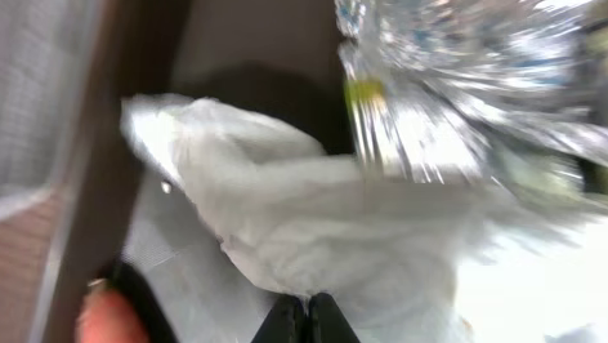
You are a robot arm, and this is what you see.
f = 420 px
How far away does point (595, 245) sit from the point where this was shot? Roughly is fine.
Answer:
0.11 m
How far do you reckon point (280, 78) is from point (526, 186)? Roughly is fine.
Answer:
0.07 m
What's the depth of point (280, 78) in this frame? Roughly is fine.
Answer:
0.11 m
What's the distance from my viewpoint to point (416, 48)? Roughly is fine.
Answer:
0.11 m
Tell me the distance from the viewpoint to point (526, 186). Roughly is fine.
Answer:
0.11 m
